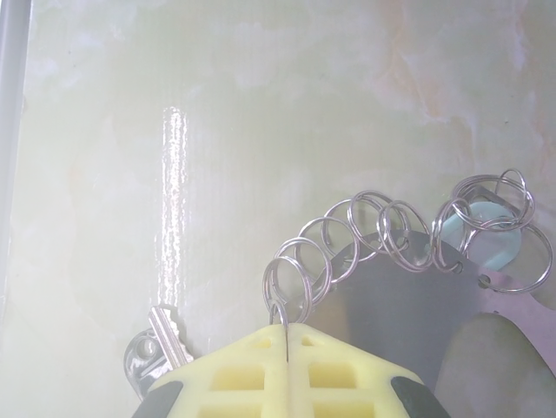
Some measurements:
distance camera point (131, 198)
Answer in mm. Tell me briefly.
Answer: The camera is 126 mm from point (131, 198).
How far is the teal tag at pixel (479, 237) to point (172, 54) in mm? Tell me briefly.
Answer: Estimated: 131 mm.
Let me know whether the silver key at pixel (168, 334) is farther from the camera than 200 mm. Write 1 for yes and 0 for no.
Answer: 0
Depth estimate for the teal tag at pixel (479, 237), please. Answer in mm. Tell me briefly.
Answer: Estimated at 112 mm.
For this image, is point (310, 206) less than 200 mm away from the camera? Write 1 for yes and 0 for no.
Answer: 1
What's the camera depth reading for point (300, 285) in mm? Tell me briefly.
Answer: Approximately 117 mm.
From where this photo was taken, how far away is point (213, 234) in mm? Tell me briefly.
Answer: 122 mm.
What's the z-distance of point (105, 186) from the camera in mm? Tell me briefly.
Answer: Estimated at 127 mm.
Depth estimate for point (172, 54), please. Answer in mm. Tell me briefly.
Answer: Close to 132 mm.
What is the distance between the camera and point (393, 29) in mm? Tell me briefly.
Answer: That's 127 mm.
